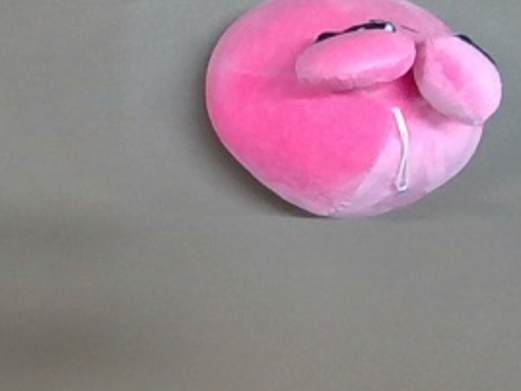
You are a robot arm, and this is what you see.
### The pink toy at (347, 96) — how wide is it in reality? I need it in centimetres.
About 17.9 cm

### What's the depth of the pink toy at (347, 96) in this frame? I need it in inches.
About 17.4 in

